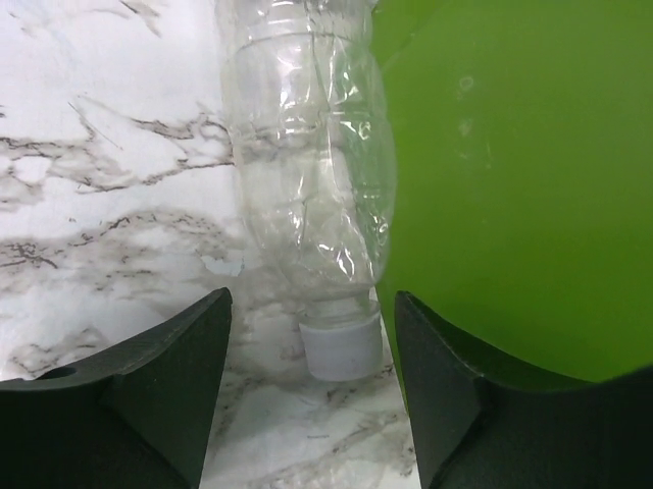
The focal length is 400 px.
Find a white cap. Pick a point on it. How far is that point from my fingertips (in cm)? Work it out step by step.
Where the fingertips would meet: at (311, 300), depth ≈ 14.9 cm
White cap: at (345, 350), depth ≈ 14.4 cm
Forward = object depth - fingertip depth = 14.4 - 14.9 = -0.5 cm
Right of the fingertips ≈ 1.2 cm
Down from the fingertips ≈ 1.8 cm
Total distance = √(forward² + right² + down²) = √((-0.5)² + 1.2² + 1.8²) = 2.2 cm
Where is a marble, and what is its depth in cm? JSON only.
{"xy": [120, 226], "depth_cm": 14.2}
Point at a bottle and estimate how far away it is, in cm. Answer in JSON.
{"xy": [309, 127], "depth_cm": 12.7}
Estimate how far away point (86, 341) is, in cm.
13.0
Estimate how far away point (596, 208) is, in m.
0.098
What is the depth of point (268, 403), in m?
0.155
